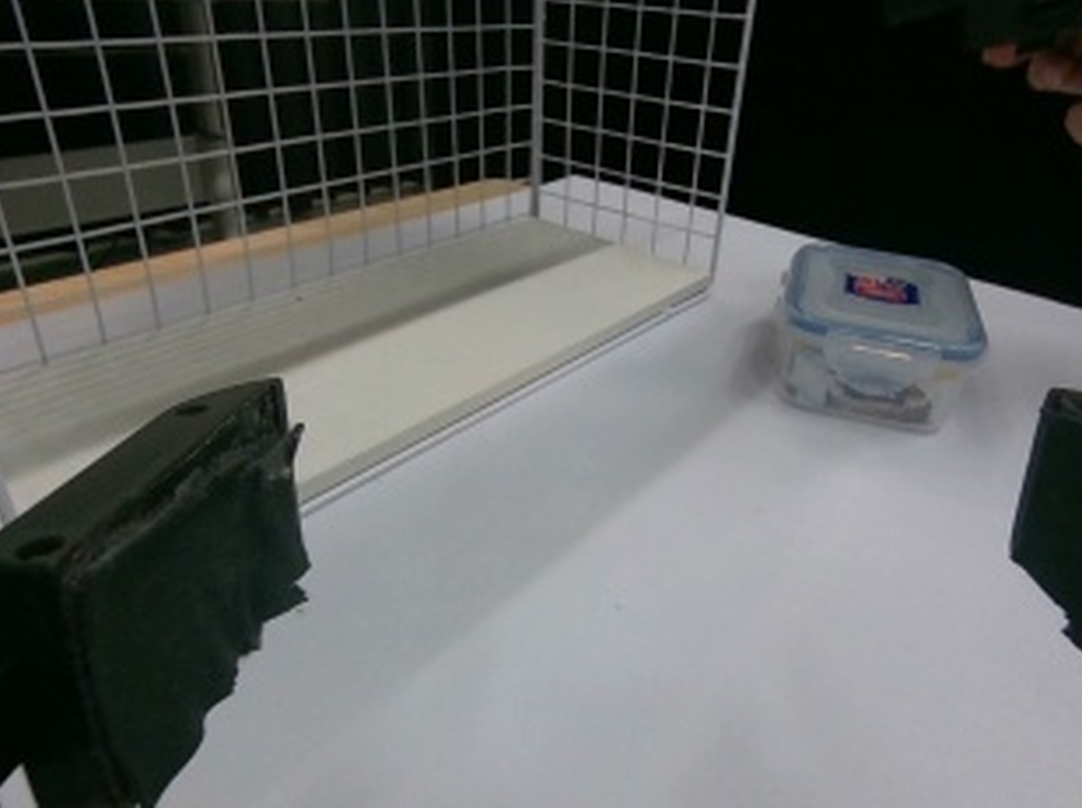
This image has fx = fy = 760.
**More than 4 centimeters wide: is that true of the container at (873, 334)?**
yes

